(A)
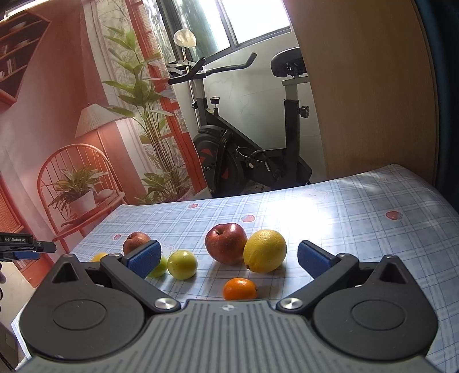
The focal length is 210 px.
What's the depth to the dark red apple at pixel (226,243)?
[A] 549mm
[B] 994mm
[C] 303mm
C

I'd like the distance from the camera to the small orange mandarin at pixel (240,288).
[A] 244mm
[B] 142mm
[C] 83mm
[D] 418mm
A

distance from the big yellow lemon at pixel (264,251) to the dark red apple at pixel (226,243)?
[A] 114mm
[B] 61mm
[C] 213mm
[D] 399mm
B

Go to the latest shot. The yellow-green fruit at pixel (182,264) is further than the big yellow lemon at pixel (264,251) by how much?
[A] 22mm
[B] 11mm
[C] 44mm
C

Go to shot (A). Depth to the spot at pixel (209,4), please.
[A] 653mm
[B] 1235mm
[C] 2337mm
B

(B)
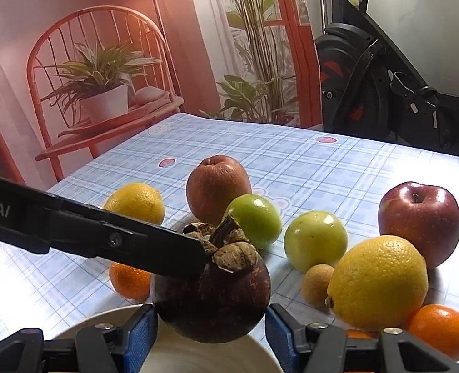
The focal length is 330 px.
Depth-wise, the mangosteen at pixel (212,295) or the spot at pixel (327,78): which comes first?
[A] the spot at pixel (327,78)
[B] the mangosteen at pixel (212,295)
B

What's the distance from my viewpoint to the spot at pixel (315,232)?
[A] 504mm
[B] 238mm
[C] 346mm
B

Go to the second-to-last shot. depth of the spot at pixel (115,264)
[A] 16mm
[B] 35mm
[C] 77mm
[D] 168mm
C

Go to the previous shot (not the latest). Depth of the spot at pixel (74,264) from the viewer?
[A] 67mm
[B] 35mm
A

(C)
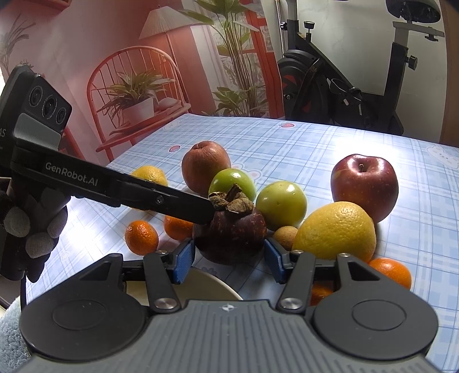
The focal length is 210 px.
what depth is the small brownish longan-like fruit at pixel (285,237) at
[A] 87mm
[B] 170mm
B

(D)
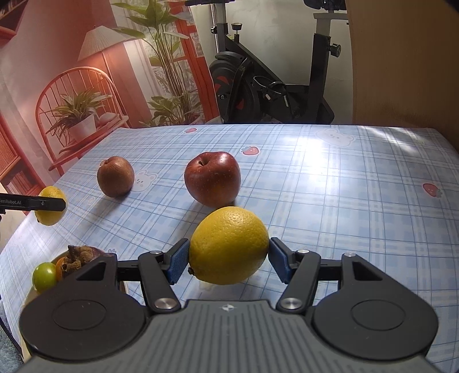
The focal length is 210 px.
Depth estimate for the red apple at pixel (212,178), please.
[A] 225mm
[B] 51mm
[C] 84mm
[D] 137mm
A

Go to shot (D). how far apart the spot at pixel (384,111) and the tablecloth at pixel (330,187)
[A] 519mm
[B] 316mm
B

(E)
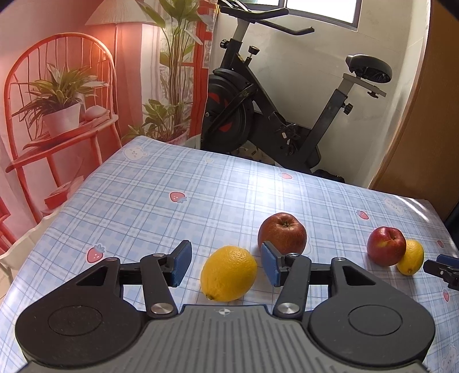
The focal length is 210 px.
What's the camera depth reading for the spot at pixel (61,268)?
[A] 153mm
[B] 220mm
B

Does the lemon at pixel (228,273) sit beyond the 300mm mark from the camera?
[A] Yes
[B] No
B

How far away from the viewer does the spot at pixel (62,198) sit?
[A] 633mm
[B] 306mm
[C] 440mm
A

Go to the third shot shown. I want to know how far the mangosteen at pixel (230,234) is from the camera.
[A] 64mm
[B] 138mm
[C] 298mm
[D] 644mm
B

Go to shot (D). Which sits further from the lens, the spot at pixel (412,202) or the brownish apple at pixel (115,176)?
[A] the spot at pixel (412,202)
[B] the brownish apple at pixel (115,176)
B

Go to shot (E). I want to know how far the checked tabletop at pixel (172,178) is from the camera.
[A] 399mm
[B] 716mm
A

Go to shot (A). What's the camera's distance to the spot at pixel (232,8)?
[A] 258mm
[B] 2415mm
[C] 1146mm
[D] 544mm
C

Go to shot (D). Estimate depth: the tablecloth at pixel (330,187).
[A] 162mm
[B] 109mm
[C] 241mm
C

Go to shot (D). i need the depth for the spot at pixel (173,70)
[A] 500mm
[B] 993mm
B

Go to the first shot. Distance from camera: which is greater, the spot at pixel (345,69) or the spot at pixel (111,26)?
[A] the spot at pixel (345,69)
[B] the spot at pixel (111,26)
B

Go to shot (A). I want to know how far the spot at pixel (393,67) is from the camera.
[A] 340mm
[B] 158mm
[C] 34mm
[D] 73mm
A

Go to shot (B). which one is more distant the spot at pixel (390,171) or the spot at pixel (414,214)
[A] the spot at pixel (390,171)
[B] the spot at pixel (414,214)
A

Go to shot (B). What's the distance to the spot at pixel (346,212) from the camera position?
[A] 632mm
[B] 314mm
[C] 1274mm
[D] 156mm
B

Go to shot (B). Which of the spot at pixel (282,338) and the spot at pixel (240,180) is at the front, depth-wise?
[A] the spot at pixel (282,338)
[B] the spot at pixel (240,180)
A

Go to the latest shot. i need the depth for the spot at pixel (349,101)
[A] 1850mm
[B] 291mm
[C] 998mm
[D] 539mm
C

